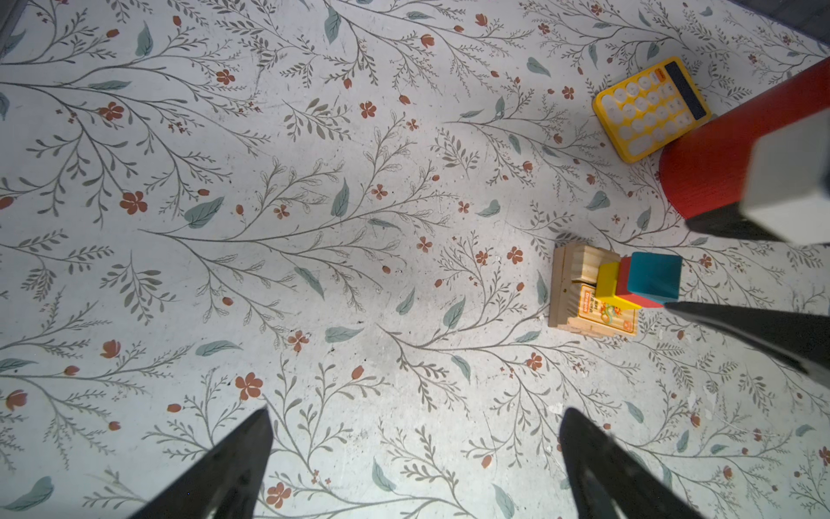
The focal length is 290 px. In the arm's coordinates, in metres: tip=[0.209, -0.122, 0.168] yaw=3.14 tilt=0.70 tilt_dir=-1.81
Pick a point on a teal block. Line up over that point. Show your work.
Teal block: pixel (655, 269)
Going straight down, the gripper lands at: (374, 366)
Gap right in the picture ≈ 0.200 m
Gap up in the picture ≈ 0.068 m
Picture right, in the arm's axes = (cos(yaw), sin(yaw)) = (cos(3.14), sin(3.14)) = (-1.000, 0.002)
Picture up, in the arm's axes = (-sin(yaw), cos(yaw)) = (-0.002, -1.000)
Move = gap right × picture right + gap up × picture up = 0.200 × (-1.000, 0.002) + 0.068 × (-0.002, -1.000) = (-0.200, -0.068) m
Goal = tip + move = (0.209, -0.122) + (-0.200, -0.068) = (0.009, -0.190) m
Length of the move = √((-0.200)² + (-0.068)²) = 0.211 m
Lined up already (within 0.02 m)? 0.211 ≥ 0.02, so no
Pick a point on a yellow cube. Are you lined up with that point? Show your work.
Yellow cube: pixel (609, 271)
Going straight down, the gripper lands at: (374, 366)
Gap right in the picture ≈ 0.191 m
Gap up in the picture ≈ 0.071 m
Picture right, in the arm's axes = (cos(yaw), sin(yaw)) = (cos(3.14), sin(3.14)) = (-1.000, 0.002)
Picture up, in the arm's axes = (-sin(yaw), cos(yaw)) = (-0.002, -1.000)
Move = gap right × picture right + gap up × picture up = 0.191 × (-1.000, 0.002) + 0.071 × (-0.002, -1.000) = (-0.191, -0.071) m
Goal = tip + move = (0.209, -0.122) + (-0.191, -0.071) = (0.018, -0.193) m
Length of the move = √((-0.191)² + (-0.071)²) = 0.204 m
Lined up (within 0.02 m)? 0.204 ≥ 0.02, so no
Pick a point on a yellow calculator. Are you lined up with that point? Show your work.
Yellow calculator: pixel (652, 107)
Going straight down, the gripper lands at: (374, 366)
Gap right in the picture ≈ 0.320 m
Gap up in the picture ≈ 0.266 m
Picture right, in the arm's axes = (cos(yaw), sin(yaw)) = (cos(3.14), sin(3.14)) = (-1.000, 0.002)
Picture up, in the arm's axes = (-sin(yaw), cos(yaw)) = (-0.002, -1.000)
Move = gap right × picture right + gap up × picture up = 0.320 × (-1.000, 0.002) + 0.266 × (-0.002, -1.000) = (-0.321, -0.265) m
Goal = tip + move = (0.209, -0.122) + (-0.321, -0.265) = (-0.112, -0.387) m
Length of the move = √((-0.321)² + (-0.265)²) = 0.416 m
Lined up (within 0.02 m)? 0.416 ≥ 0.02, so no
